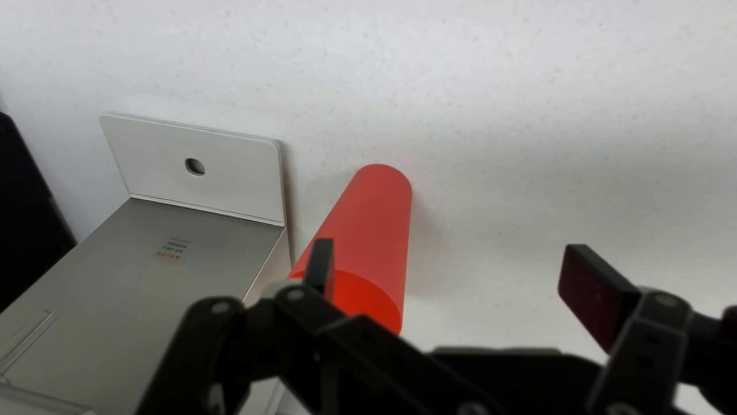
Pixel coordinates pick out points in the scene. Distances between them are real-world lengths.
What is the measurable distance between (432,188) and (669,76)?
19.4cm

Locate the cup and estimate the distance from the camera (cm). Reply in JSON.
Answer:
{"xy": [376, 230], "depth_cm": 30.1}

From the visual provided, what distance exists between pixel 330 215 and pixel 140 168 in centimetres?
22.8

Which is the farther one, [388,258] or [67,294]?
[67,294]

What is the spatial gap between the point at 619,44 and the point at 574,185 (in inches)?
4.57

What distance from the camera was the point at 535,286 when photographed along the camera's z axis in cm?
43.8

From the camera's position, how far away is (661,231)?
0.37 meters

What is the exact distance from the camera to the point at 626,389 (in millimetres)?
74

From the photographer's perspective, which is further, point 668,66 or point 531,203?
point 531,203

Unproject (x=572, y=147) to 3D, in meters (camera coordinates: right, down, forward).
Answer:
(0.162, -0.049, 0.338)

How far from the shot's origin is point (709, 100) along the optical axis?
0.965 ft

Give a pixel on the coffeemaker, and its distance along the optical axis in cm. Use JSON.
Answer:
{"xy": [202, 248], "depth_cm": 40.5}

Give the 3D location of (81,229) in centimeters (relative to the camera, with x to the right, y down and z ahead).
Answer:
(-37.5, 2.5, 54.9)

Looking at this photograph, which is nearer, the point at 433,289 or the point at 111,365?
the point at 111,365

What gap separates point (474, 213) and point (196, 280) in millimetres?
261

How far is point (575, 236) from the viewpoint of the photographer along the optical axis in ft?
1.28

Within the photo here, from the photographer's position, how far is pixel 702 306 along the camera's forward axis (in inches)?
16.00

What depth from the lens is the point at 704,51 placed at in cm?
27.7

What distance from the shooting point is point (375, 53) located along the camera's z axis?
328mm
